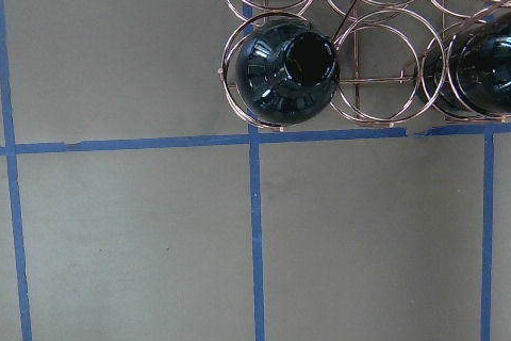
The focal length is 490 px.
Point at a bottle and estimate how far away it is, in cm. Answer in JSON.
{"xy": [285, 65], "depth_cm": 23.7}
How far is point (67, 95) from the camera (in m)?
0.488
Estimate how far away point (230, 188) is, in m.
0.500
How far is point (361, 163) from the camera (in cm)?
49.8
